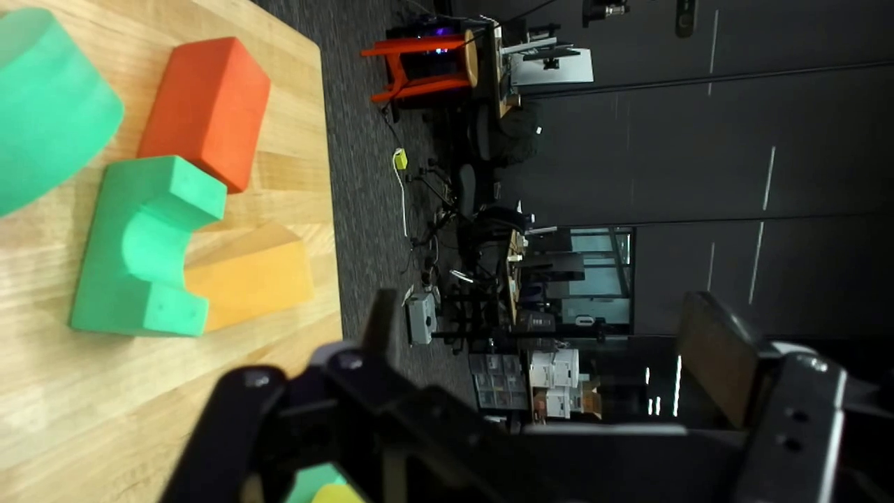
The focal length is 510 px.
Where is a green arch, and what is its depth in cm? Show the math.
Position in the image: (133, 259)
Edges: (135, 335), (165, 155)
Span in the image = √((165 - 135)² + (335 - 155)²) = 182 px
Real span ≈ 7.5 cm
Depth = focal length · real span / span in the image = 510 · 7.5 / 182 = 21.0 cm
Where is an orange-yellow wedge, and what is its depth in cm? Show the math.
Position in the image: (255, 279)
Edges: (235, 240), (266, 315)
Span in the image = √((266 - 235)² + (315 - 240)²) = 81 px
Real span ≈ 4.8 cm
Depth = focal length · real span / span in the image = 510 · 4.8 / 81 = 30.2 cm
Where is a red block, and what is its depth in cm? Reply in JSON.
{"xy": [210, 112], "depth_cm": 24.2}
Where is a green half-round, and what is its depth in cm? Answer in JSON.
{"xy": [49, 112], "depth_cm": 16.2}
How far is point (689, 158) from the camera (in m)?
4.63
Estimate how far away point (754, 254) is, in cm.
484.8
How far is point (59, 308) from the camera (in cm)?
20.5
